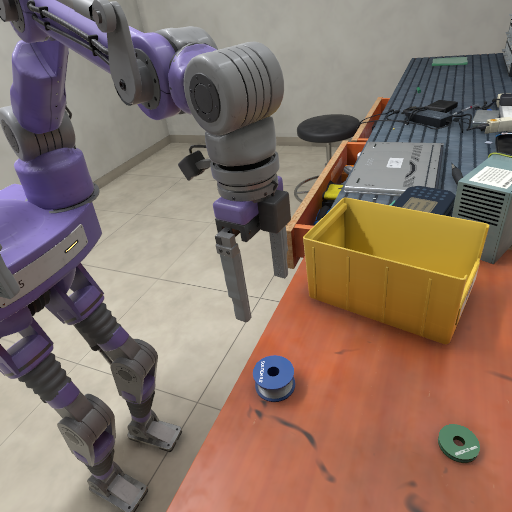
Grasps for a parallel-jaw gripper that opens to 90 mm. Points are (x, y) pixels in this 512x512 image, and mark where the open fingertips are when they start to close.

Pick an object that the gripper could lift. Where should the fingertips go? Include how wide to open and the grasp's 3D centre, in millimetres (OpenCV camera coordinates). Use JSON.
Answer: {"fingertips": [[247, 385], [302, 377]], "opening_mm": 77, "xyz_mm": [26, 173, 548]}

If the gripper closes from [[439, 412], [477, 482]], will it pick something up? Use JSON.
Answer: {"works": true}

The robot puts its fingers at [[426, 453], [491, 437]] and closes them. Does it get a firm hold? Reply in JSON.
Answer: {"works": true}

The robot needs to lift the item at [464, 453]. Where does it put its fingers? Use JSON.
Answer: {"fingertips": [[424, 449], [491, 438]]}

